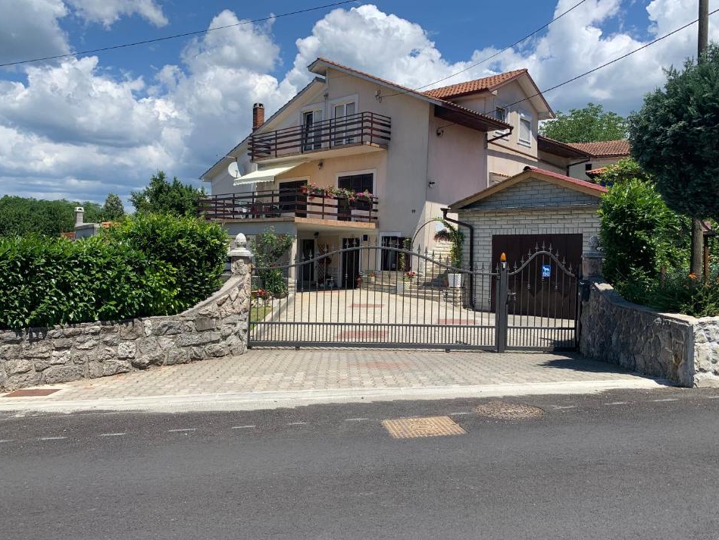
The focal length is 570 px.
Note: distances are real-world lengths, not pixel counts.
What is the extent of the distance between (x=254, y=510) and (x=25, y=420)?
3.89 meters

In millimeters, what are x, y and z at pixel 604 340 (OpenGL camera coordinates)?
(4244, -1224, -9847)

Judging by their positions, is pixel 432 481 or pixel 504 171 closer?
pixel 432 481

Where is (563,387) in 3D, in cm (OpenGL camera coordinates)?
(277, -159, -775)

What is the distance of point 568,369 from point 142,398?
20.8 feet

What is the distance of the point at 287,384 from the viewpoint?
26.0 feet

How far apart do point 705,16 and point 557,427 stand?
358 inches

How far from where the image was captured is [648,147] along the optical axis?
846cm

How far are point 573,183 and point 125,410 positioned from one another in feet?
43.3

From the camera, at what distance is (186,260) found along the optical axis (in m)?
9.81

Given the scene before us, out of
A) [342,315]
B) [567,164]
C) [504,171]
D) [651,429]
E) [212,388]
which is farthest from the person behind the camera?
[567,164]

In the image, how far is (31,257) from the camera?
312 inches

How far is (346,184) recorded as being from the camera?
26.9 metres

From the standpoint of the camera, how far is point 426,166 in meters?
23.8

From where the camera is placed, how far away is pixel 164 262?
9538 mm

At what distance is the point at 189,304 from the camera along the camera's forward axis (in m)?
9.98

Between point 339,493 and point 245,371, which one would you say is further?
point 245,371

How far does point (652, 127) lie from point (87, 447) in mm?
8316

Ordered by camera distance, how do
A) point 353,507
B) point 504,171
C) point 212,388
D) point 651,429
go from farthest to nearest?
point 504,171 > point 212,388 > point 651,429 > point 353,507

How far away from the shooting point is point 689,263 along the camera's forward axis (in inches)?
501

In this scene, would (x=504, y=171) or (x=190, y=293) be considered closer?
(x=190, y=293)

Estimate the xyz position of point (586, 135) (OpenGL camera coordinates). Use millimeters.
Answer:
(21861, 12938, -54693)

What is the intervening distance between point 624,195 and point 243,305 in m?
7.38
